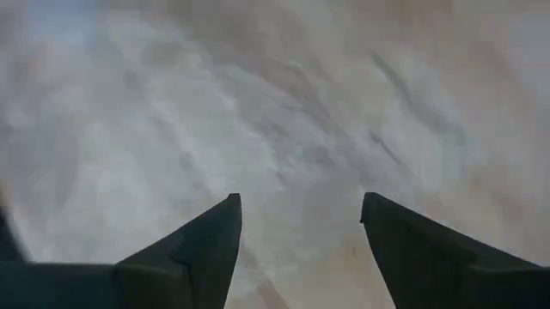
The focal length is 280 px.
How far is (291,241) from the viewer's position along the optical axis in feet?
0.63

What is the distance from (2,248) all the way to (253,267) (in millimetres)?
194

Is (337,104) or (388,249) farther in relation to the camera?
(337,104)

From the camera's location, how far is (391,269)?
85 millimetres

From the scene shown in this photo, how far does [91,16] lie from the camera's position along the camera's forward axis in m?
0.23

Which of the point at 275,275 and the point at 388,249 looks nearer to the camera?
the point at 388,249

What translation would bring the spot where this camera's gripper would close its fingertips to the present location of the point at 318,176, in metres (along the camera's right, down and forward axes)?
(0.018, -0.004, 0.087)

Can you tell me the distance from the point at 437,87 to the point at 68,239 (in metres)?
0.29

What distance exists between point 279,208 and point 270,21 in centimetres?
14.3

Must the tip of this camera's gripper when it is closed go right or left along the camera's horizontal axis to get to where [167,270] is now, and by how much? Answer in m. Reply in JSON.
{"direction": "left", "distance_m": 0.030}

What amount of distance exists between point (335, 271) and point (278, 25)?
18.4 centimetres

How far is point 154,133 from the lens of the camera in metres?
0.21

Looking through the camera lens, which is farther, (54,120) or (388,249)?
(54,120)

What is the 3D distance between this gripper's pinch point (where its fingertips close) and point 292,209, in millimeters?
88

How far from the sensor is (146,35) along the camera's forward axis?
0.742 ft

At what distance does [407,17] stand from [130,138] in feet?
0.75

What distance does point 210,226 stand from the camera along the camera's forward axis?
75mm

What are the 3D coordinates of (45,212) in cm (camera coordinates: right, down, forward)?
(-17.9, 4.4, 21.4)

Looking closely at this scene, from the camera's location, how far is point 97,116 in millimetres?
220

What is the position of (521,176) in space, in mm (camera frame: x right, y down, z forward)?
(160, 14, 181)

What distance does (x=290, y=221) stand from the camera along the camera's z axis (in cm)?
19.4

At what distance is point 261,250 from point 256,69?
5.22 inches

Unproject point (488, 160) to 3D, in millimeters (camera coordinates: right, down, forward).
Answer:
(141, 3, 185)

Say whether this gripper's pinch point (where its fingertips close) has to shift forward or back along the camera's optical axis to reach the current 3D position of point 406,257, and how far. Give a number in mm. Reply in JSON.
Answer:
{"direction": "back", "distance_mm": 32}

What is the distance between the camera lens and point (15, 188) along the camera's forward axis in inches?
8.62
